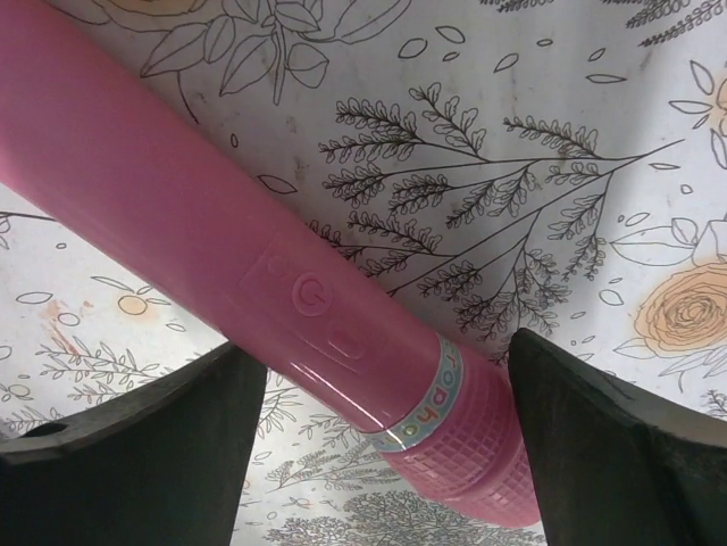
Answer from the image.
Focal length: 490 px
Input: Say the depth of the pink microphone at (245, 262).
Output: 10.5 centimetres
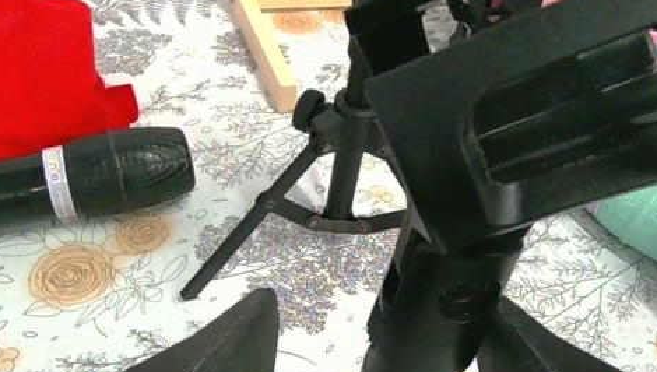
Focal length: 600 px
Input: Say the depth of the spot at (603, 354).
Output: 31.0 centimetres
